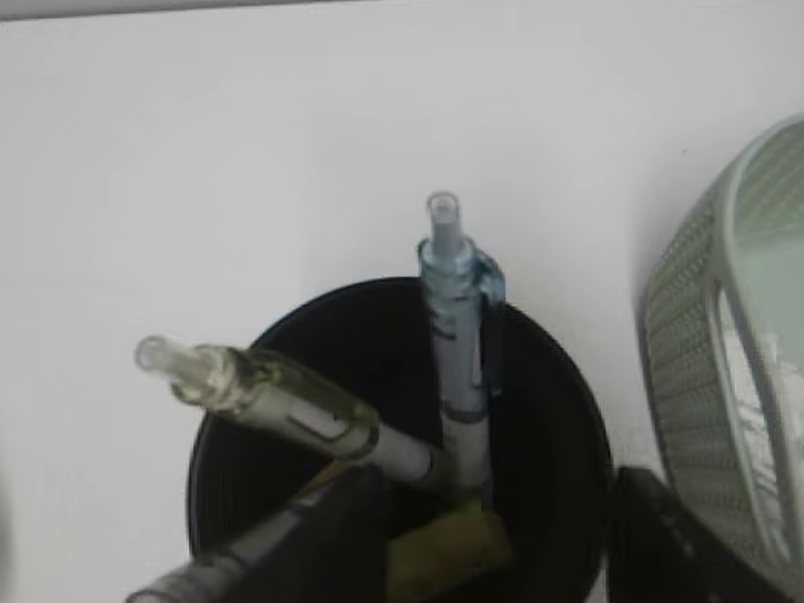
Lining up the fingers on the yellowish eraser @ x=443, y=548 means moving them 1.2 cm left and 4.4 cm down.
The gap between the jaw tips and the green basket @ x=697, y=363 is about 10.7 cm.
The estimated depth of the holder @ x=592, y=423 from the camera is 15.9 cm.
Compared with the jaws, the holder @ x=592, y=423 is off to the right.
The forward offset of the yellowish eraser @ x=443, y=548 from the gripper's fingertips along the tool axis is 5.5 cm.
